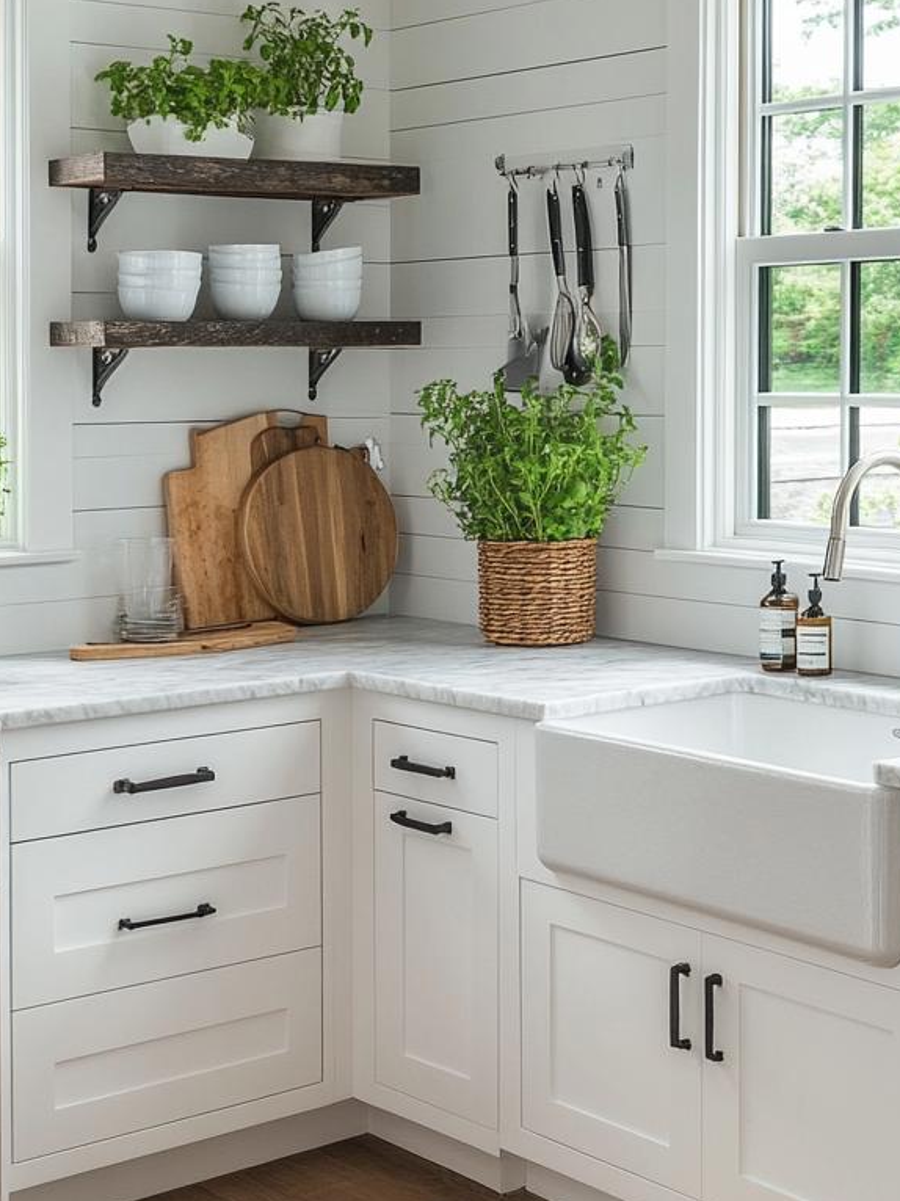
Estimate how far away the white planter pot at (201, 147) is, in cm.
397.9
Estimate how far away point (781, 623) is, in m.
3.586
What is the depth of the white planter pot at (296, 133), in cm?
423.4
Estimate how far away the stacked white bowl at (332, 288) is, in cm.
426.6
